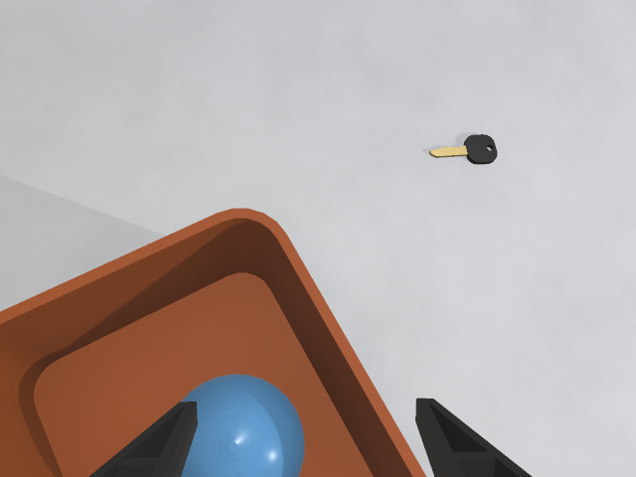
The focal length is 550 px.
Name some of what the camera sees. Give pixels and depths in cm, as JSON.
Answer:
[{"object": "ball", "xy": [243, 430], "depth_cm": 20.0}, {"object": "key", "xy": [471, 150], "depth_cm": 32.2}]

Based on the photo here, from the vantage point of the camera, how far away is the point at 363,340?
27.8 centimetres

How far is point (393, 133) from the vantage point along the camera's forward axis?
0.323 metres

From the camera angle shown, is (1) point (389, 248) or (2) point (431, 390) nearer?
(2) point (431, 390)

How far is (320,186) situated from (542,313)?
137 millimetres

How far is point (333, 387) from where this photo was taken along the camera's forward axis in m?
0.243

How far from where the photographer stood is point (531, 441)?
0.270m

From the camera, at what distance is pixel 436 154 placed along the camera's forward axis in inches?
12.53

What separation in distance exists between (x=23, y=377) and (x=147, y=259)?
0.085 metres

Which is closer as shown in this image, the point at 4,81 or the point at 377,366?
the point at 377,366

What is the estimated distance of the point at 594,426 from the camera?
27.6cm

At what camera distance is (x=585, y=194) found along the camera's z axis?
32.4 cm

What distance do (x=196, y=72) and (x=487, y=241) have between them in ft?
0.631

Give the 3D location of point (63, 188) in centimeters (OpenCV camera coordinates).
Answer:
(-13.2, -2.6, 28.7)

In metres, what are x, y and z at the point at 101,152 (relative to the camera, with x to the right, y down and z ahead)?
(-0.116, -0.046, 0.296)

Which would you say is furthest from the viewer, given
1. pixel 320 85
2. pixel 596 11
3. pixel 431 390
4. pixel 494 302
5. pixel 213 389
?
pixel 596 11

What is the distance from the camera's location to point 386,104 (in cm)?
32.9

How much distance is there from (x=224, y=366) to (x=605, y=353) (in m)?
0.198
